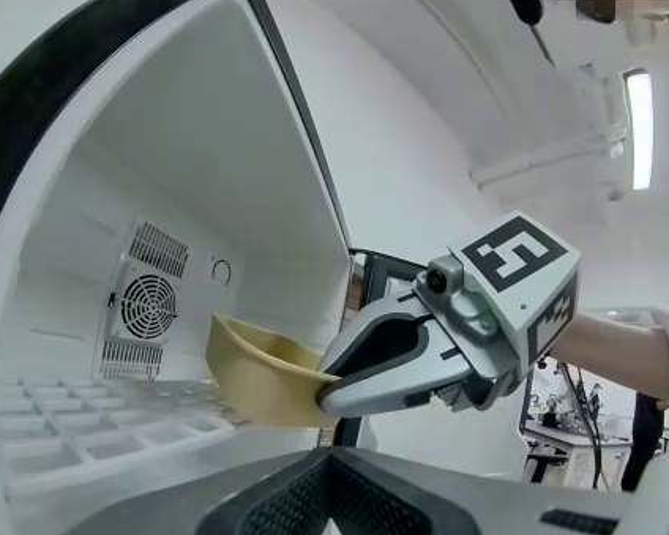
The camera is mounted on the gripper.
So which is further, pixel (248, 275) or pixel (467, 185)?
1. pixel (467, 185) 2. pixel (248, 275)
1.
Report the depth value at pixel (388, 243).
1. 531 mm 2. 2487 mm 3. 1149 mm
3.
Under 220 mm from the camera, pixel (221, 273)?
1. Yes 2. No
2.
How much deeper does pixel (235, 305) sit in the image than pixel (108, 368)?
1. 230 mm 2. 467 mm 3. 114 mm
1.
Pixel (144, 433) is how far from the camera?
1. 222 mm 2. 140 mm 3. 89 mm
3.
